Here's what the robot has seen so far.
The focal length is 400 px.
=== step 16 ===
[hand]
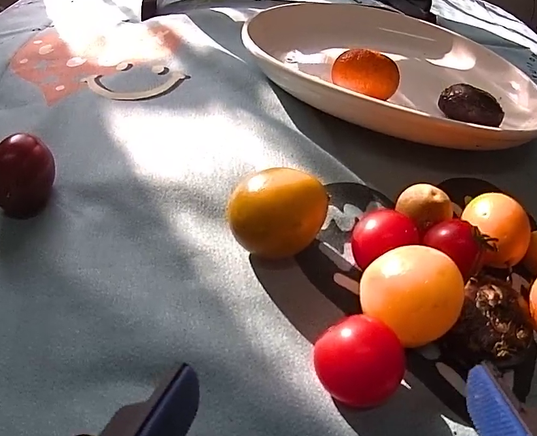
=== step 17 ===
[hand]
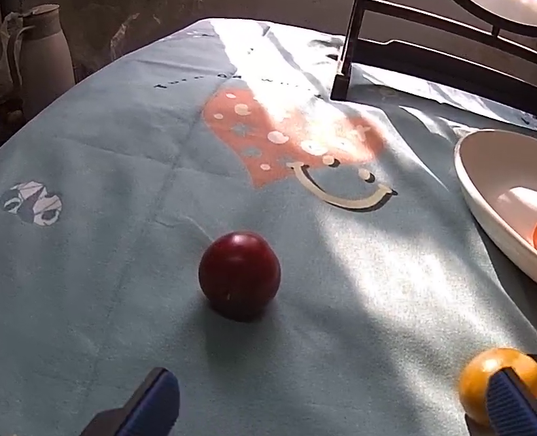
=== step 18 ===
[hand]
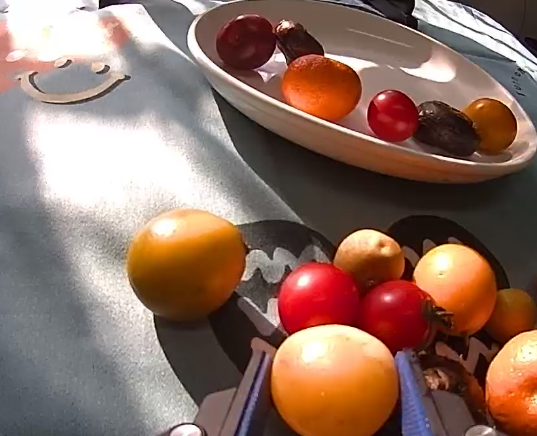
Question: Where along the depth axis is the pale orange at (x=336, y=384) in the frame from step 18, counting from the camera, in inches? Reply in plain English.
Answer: The pale orange at (x=336, y=384) in the frame from step 18 appears at a camera distance of 3.9 inches.

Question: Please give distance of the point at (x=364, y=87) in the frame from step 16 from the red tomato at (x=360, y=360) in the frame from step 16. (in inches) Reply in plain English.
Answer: The 3D distance between the point at (x=364, y=87) in the frame from step 16 and the red tomato at (x=360, y=360) in the frame from step 16 comes to 7.2 inches.

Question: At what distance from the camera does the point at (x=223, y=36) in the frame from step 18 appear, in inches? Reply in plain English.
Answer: In camera coordinates, the point at (x=223, y=36) in the frame from step 18 has a depth of 9.8 inches.

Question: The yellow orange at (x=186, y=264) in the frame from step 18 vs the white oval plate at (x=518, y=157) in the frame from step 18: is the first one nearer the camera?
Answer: yes

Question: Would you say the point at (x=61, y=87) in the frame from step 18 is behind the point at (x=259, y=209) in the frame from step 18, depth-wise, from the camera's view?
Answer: yes

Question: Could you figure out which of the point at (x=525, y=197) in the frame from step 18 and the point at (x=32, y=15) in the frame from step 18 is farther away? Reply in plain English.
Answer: Measured from the camera, the farther of the point at (x=525, y=197) in the frame from step 18 and the point at (x=32, y=15) in the frame from step 18 is the point at (x=32, y=15) in the frame from step 18.

